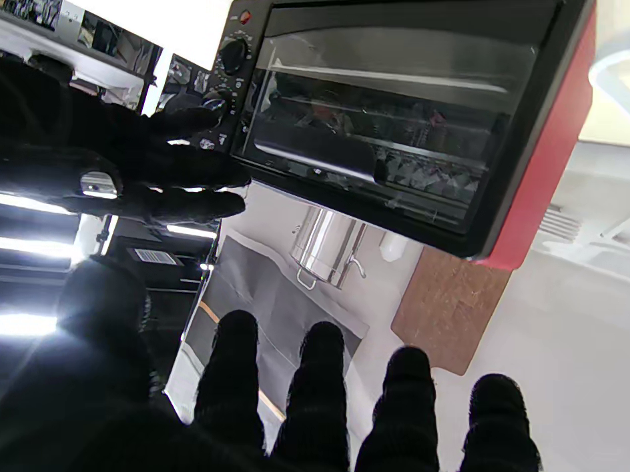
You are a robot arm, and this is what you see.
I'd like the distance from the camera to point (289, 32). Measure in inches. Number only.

13.4

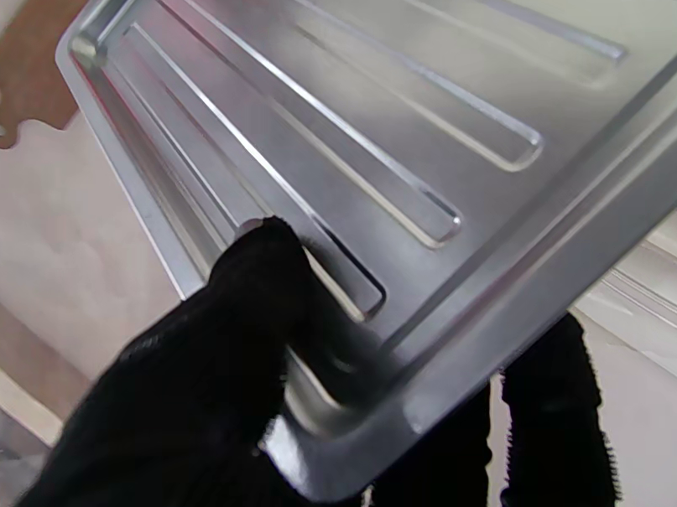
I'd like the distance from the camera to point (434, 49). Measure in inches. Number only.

5.2

